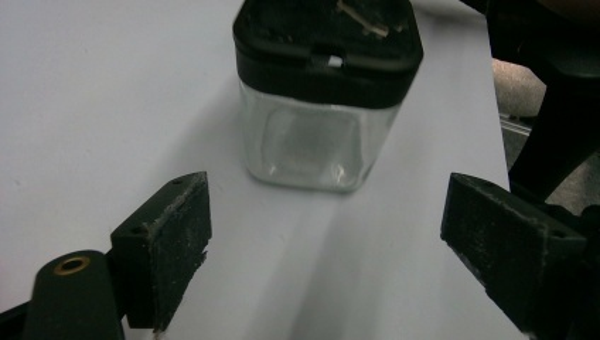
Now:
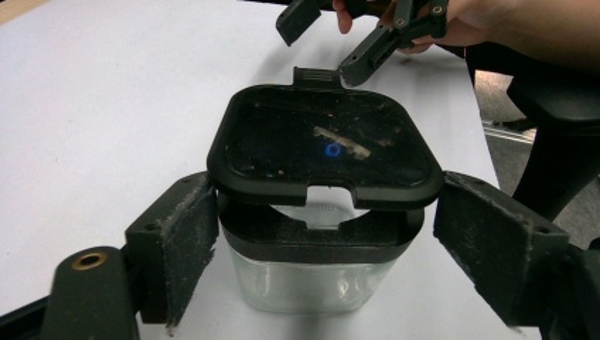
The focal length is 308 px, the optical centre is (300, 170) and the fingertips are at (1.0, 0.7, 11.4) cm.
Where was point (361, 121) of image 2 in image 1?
[368, 8]
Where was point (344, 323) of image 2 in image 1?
[341, 204]
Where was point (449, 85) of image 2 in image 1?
[465, 40]
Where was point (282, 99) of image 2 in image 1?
out of view
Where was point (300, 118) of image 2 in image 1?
[313, 2]
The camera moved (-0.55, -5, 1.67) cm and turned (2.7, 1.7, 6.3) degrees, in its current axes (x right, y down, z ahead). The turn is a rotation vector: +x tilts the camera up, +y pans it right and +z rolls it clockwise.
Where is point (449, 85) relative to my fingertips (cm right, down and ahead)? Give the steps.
Same point in image 1: (465, 40)
Lens distortion: small
Corrected for the turn = (465, 40) rotated by (-2.7, -1.7, -6.3) degrees = (437, 42)
Shift in y = 42 - 85 = -43 px
Pixels from centre = 42 - 170 = -128 px
Depth = (focal length * move down - pixels from centre * move ahead) / shift = (308 * (-5) - (-128) * 1.67) / (-43) = (-1540 - (-213.76)) / (-43) = -1326.24 / (-43) = 30.8 cm
Right of the camera ≈ 15.1 cm
Down from the camera ≈ -8.5 cm
Offset = (right, down, depth) - fingertips = (15.1, -8.5, 30.8) - (1.0, 0.7, 11.4) = (14.1, -9.2, 19.4) cm
Is that point where the fingertips would close? no
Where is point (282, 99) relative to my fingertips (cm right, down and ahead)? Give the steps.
Same point in image 1: out of view, so can't triangulate
Depth by eye ≈ 12.0 cm
Right of the camera = (x - centre x) * depth / focal length = (282 - 300) * 12.0 / 308 = -0.7 cm
Down from the camera = (y - centre y) * depth / focal length = (99 - 170) * 12.0 / 308 = -2.8 cm
Offset = (right, down, depth) - fingertips = (-0.7, -2.8, 12.0) - (1.0, 0.7, 11.4) = (-1.7, -3.5, 0.6) cm
Is that point where the fingertips would close? no
